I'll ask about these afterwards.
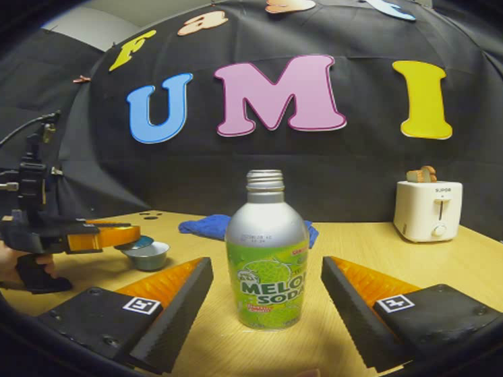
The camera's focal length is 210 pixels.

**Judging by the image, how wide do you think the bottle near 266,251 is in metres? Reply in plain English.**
Looks like 0.061 metres.

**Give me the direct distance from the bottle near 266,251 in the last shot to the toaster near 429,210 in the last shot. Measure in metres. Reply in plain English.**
approx 0.323 metres

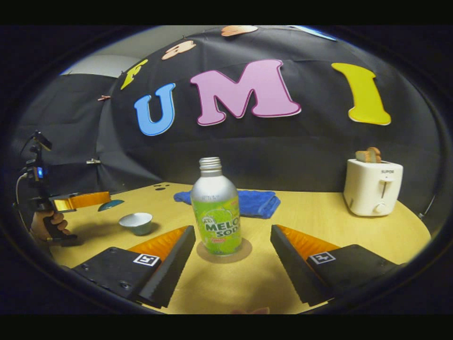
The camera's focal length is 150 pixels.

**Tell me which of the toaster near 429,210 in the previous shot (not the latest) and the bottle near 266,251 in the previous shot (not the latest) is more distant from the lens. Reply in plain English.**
The farther one is the toaster.

